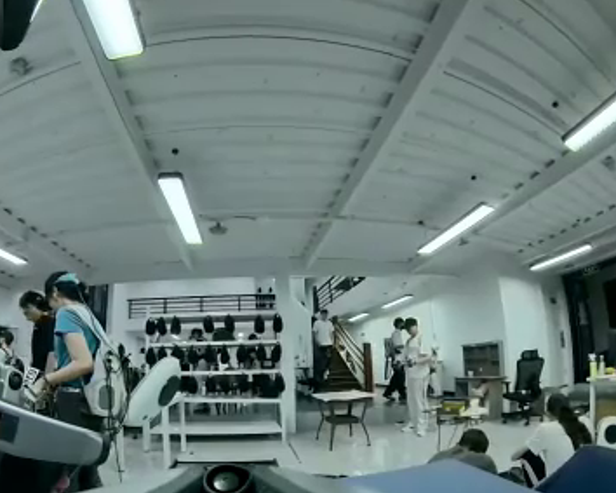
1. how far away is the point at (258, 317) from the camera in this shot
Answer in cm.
343 centimetres
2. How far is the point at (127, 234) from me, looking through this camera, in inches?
119 inches
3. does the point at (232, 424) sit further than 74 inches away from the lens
Yes
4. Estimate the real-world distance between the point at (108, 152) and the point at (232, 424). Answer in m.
3.78 metres
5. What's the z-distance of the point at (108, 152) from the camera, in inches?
74 inches
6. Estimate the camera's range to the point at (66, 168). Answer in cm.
184 centimetres
